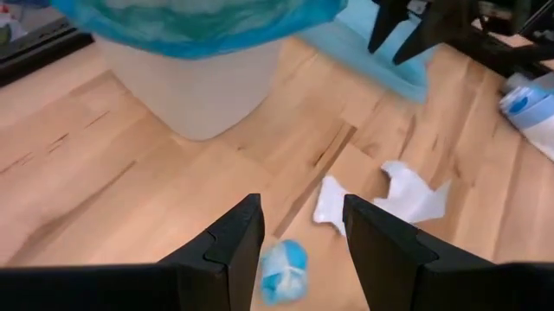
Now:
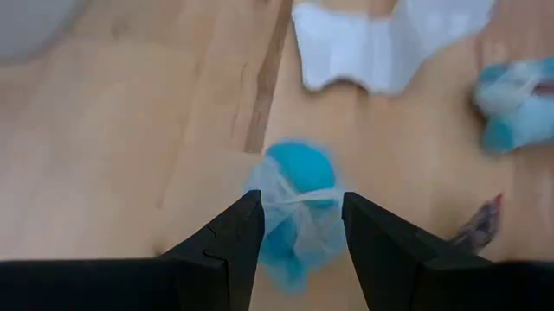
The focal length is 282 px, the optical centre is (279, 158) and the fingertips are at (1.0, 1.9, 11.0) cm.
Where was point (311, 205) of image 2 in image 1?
[292, 272]
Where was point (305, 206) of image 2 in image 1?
[289, 271]
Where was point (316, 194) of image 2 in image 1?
[296, 268]
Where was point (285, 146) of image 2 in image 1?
[291, 244]
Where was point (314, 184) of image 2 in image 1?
[297, 264]
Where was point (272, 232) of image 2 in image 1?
[268, 277]
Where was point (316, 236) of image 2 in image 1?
[288, 286]
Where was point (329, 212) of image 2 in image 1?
[299, 278]
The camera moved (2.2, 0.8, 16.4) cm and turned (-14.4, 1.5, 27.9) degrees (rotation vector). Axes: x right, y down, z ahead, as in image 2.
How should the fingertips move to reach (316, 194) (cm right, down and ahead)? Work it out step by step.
In image 1: (296, 268)
Lens distortion: small, but the parallax is too slight for a reliable depth
Depth by eye ≈ 11.2 cm
Right of the camera = (x - centre x) · depth / focal length = (316 - 279) · 11.2 / 282 = 1.5 cm
Down from the camera = (y - centre y) · depth / focal length = (194 - 158) · 11.2 / 282 = 1.4 cm
Offset = (right, down, depth) - fingertips = (1.5, 1.4, 11.2) - (1.0, 1.9, 11.0) = (0.5, -0.5, 0.2) cm
Between the fingers? yes
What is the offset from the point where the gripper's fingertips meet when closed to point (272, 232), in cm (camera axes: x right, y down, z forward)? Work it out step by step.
In image 1: (268, 277)
Lens distortion: small
Without the rotation = (268, 277) rotated by (14.4, -1.5, -27.9) degrees = (299, 196)
Shift in y = 196 - 232 = -36 px
Pixels from centre = 196 - 158 = 38 px
Depth = (focal length · move down - pixels from centre · move ahead) / shift = (282 · 0.8 - 38 · 16.4) / (-36) = (225.6 - 623.2) / (-36) = -397.6 / (-36) = 11.0 cm
Right of the camera = (x - centre x) · depth / focal length = (272 - 279) · 11.0 / 282 = -0.3 cm
Down from the camera = (y - centre y) · depth / focal length = (232 - 158) · 11.0 / 282 = 2.9 cm
Offset = (right, down, depth) - fingertips = (-0.3, 2.9, 11.0) - (1.0, 1.9, 11.0) = (-1.3, 1.0, 0.0) cm
Between the fingers? yes
